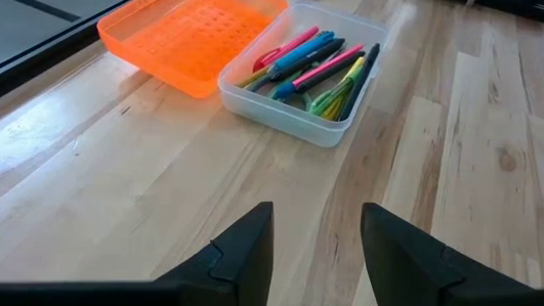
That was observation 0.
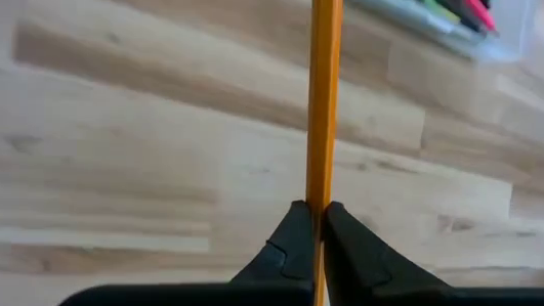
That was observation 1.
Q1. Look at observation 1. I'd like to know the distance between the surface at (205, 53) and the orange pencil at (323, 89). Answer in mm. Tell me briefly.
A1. 135 millimeters or so.

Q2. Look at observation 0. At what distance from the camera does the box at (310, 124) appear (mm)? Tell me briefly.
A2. Approximately 291 millimeters.

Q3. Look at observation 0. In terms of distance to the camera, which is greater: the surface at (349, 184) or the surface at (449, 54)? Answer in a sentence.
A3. The surface at (449, 54) is deeper.

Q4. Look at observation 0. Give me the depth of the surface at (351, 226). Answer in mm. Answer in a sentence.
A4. Its depth is about 261 millimeters.

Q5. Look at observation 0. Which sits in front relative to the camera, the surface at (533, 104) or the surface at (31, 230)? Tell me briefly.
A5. The surface at (31, 230).

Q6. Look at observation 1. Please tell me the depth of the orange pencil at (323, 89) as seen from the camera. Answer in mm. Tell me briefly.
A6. Approximately 87 millimeters.

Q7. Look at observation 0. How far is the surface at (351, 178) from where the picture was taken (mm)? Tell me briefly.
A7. 294 millimeters or so.

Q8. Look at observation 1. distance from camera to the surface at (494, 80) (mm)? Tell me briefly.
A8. Around 315 millimeters.

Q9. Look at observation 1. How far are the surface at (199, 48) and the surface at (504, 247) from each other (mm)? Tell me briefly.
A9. Somewhere around 363 millimeters.

